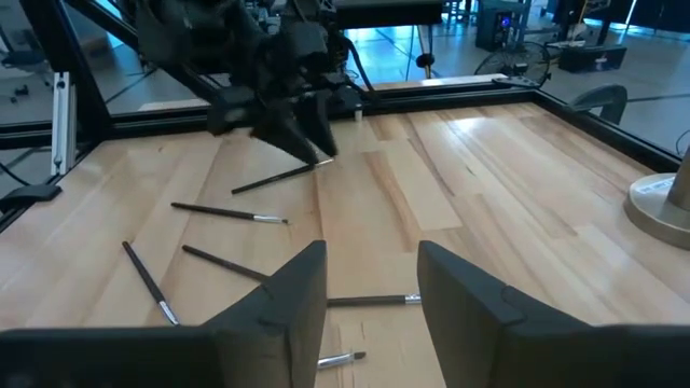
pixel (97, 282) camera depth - 29.3 cm
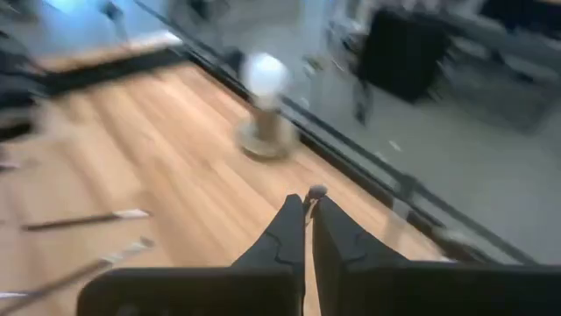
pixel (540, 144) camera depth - 208.2 cm
